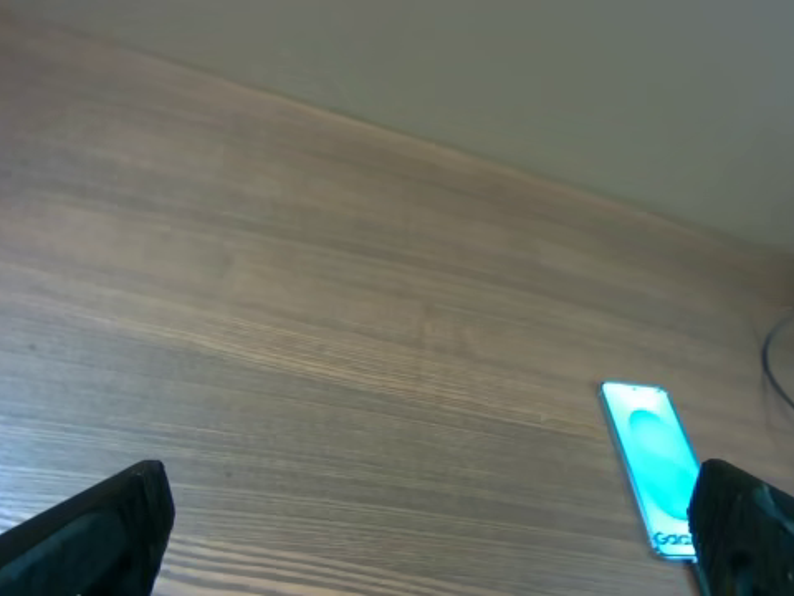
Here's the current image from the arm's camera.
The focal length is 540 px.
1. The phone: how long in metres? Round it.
0.14 metres
